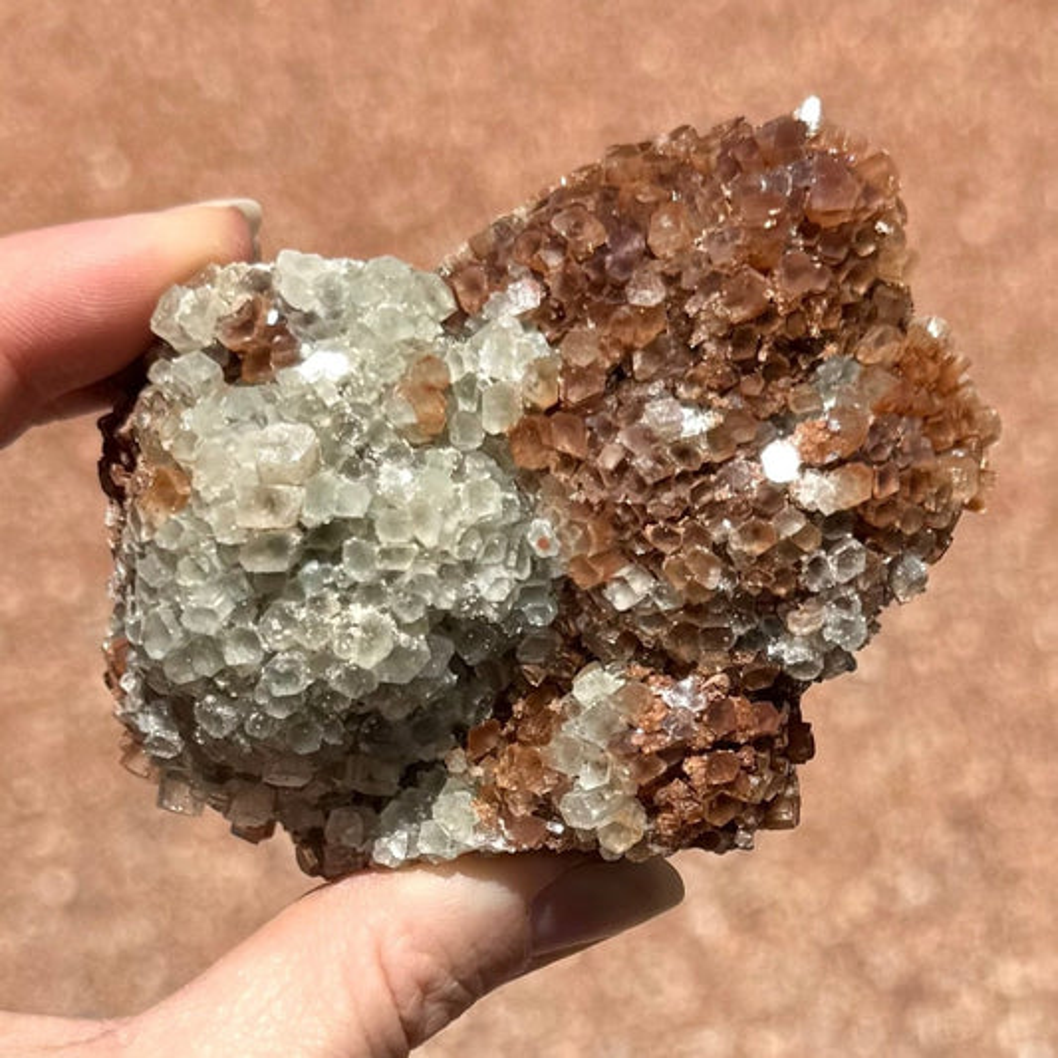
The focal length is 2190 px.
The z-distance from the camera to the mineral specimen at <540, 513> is 9 in.
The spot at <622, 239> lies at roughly 9 in from the camera.
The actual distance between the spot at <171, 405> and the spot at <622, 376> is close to 2 in.
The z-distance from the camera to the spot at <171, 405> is 9 in.
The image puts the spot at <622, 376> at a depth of 9 in.
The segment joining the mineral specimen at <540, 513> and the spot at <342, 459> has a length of 1 in.
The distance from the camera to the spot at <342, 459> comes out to 9 in.
